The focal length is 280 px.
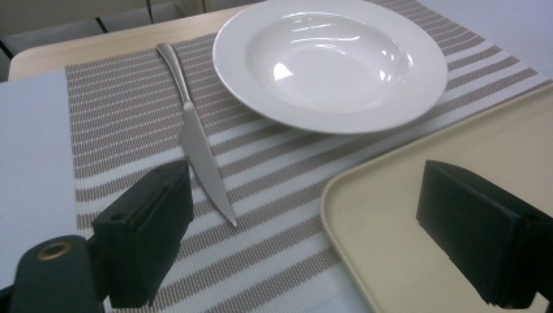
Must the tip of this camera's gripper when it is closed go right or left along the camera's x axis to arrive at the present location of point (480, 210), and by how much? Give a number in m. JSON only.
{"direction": "right", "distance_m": 0.042}

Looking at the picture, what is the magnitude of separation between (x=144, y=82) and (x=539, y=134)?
36.4 cm

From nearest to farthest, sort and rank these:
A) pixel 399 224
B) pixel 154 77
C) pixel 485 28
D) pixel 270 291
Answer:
pixel 270 291 < pixel 399 224 < pixel 154 77 < pixel 485 28

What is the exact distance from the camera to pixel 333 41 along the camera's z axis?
12.26 inches

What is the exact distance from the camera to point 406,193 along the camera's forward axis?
0.207 metres

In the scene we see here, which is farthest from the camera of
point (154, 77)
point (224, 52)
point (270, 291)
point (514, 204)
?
point (154, 77)

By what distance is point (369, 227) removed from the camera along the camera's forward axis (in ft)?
0.628

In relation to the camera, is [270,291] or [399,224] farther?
[399,224]

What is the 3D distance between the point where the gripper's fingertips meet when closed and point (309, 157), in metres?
0.115

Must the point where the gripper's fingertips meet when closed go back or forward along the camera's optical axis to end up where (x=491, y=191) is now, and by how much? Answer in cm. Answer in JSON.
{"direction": "back", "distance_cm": 4.0}

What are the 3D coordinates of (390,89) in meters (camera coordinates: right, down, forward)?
(0.104, -0.062, 0.259)

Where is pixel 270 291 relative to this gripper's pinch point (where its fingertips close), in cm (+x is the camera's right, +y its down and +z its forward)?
(-1.3, 7.3, 5.5)

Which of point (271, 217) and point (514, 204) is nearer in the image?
point (514, 204)

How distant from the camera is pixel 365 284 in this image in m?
0.171

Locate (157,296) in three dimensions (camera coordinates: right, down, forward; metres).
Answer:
(-0.070, 0.082, 0.166)

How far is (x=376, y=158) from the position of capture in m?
0.212

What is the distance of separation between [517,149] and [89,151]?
1.152 feet

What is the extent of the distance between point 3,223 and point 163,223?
194 mm

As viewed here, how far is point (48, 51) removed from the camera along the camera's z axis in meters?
0.337

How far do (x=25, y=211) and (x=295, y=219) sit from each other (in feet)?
0.611

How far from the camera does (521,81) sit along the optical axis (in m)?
0.293

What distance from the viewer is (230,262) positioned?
177mm

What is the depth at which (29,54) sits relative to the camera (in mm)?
332

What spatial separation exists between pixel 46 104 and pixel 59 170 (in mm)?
82

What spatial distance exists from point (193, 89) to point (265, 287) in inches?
7.56

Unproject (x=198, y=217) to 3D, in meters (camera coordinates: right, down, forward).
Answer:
(-0.054, 0.042, 0.195)
